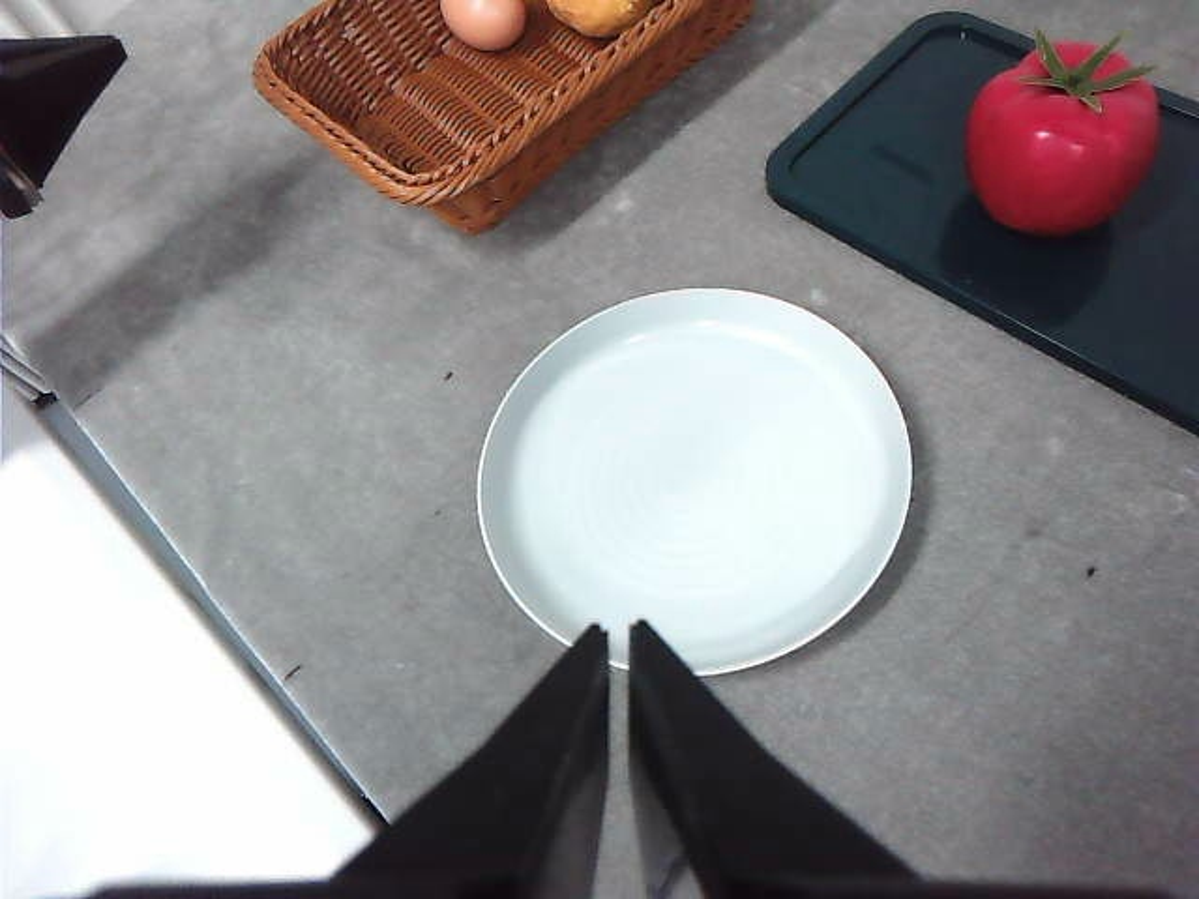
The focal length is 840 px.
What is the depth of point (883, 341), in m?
0.39
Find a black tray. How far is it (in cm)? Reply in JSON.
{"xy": [1124, 281], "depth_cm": 37.7}
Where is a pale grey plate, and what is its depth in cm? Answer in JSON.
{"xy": [564, 544], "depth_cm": 36.9}
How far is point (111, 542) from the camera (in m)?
0.42
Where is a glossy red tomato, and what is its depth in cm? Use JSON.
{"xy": [1063, 143], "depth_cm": 34.4}
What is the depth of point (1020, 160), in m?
0.35
